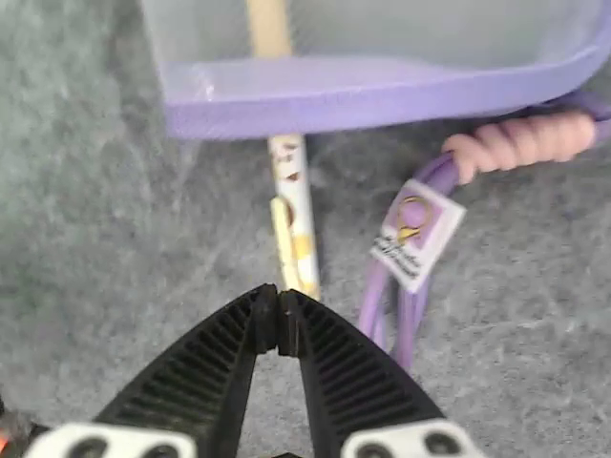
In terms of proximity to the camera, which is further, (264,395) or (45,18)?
(264,395)

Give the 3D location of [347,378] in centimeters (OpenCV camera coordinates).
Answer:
(0.7, 3.3, 9.5)

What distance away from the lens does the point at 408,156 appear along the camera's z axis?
0.14m

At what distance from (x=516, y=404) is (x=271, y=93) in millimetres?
168

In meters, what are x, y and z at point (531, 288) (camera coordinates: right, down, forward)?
(0.083, 0.023, 0.166)

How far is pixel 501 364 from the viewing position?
0.597 feet

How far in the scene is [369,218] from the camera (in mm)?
155

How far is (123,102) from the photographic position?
14.0cm

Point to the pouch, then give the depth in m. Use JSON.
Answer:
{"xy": [382, 91], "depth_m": 0.132}

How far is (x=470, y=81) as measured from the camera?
132 mm

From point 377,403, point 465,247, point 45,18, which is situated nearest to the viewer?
point 377,403

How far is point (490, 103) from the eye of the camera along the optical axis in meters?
0.13

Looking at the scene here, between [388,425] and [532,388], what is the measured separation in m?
0.14

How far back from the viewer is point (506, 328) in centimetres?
17.4

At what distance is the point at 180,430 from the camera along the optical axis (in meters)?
0.08

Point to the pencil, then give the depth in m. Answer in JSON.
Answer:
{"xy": [288, 219], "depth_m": 0.149}

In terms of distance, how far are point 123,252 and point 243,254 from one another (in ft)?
0.15

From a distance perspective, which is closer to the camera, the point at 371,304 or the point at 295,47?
the point at 295,47

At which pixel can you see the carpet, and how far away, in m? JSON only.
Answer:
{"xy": [96, 239], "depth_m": 0.161}

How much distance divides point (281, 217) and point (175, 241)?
43mm
